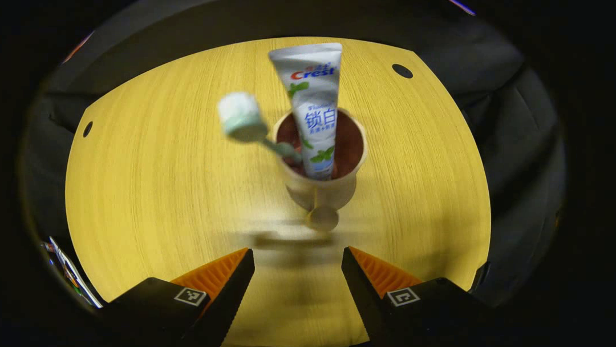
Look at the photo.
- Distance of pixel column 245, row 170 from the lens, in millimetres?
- 237 millimetres
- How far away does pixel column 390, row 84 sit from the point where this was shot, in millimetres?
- 292 millimetres
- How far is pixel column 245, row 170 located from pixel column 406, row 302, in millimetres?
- 237 millimetres
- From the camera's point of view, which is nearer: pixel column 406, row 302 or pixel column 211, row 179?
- pixel column 406, row 302
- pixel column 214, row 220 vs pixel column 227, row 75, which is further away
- pixel column 227, row 75
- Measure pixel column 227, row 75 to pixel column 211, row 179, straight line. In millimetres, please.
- 225 millimetres
